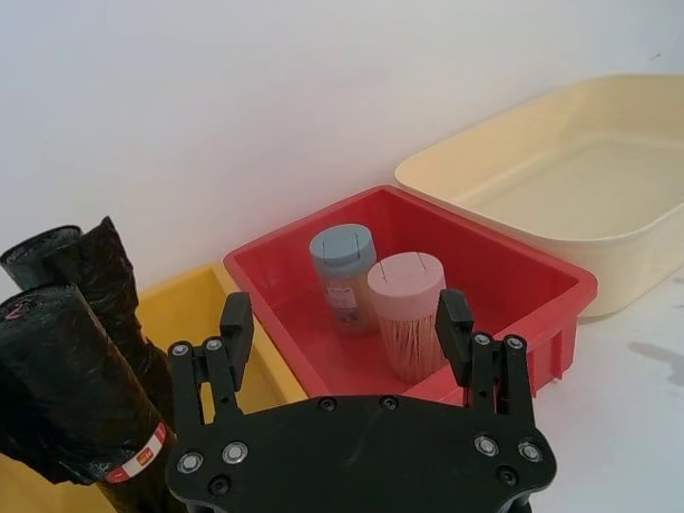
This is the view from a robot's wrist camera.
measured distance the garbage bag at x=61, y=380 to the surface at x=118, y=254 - 102 mm
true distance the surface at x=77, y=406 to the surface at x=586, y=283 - 272 mm
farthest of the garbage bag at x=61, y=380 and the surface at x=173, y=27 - the surface at x=173, y=27
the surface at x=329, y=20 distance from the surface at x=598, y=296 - 332 mm
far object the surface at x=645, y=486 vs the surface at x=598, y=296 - the surface at x=598, y=296
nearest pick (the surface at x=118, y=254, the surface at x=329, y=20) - the surface at x=118, y=254
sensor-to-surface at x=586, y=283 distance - 255 mm
